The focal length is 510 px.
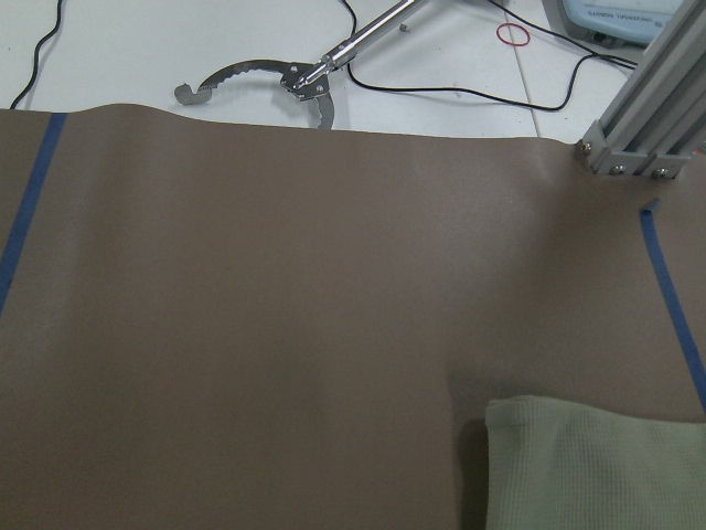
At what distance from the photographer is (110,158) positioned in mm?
323

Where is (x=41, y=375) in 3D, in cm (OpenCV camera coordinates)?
(-15.5, 5.3, 25.4)

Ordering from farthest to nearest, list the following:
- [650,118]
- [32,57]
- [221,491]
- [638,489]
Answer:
[32,57], [650,118], [638,489], [221,491]

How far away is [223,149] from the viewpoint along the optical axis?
0.338 metres

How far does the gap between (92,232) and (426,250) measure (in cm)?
19.8

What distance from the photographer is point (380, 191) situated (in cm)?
33.6

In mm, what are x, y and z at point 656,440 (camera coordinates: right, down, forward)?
(161, 91, 272)

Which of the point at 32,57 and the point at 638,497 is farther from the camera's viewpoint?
the point at 32,57

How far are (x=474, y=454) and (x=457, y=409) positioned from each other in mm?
24

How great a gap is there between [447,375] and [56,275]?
0.723 feet

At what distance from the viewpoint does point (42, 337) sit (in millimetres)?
263

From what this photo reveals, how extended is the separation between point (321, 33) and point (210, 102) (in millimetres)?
165

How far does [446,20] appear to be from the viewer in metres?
0.614

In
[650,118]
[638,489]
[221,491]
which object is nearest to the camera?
[221,491]

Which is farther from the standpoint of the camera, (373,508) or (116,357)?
(116,357)

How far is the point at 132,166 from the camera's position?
0.323 m

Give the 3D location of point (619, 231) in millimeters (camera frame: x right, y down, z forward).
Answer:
(178, -25, 343)

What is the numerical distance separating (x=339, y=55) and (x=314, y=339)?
34.1 centimetres

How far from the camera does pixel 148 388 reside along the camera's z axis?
0.257 meters

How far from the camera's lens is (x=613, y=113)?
345mm

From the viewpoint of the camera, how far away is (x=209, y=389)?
260 millimetres

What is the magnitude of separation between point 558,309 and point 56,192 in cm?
30.9
